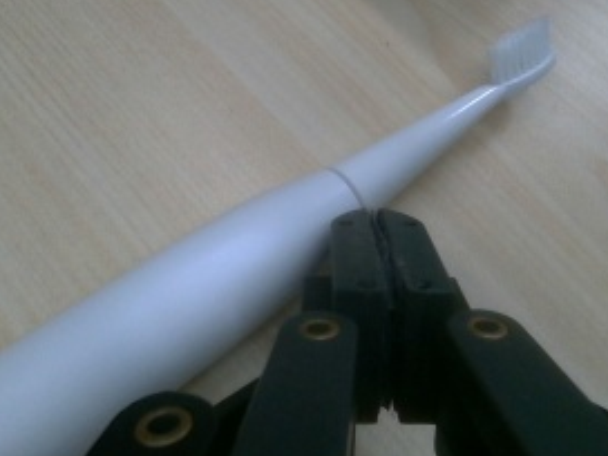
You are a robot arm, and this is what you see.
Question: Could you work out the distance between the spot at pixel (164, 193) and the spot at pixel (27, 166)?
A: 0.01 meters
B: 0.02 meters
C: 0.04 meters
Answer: C

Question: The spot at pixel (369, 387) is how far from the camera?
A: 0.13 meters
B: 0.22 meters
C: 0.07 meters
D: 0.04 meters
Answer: C

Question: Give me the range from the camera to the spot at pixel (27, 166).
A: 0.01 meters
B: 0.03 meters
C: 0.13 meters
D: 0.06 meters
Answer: C

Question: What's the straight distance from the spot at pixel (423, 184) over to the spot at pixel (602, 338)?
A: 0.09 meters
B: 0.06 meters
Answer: B

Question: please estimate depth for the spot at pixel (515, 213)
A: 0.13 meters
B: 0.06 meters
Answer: A

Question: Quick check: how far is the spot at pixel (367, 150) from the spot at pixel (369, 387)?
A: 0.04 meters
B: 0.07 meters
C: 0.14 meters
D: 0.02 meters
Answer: B

